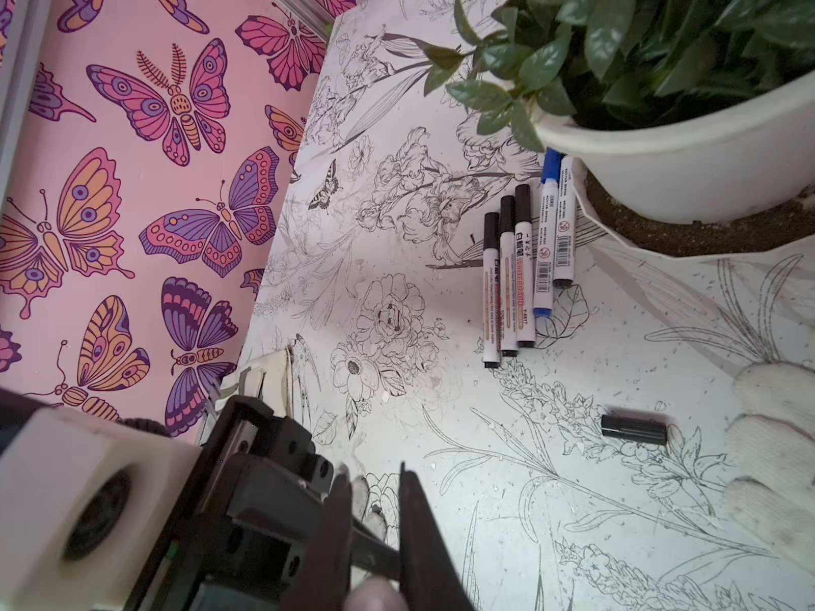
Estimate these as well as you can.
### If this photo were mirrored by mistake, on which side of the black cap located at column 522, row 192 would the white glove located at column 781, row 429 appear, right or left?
left

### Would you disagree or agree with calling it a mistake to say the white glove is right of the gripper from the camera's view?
disagree

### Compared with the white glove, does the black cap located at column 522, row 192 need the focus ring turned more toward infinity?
yes

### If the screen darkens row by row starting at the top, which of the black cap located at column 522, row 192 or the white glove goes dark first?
the black cap

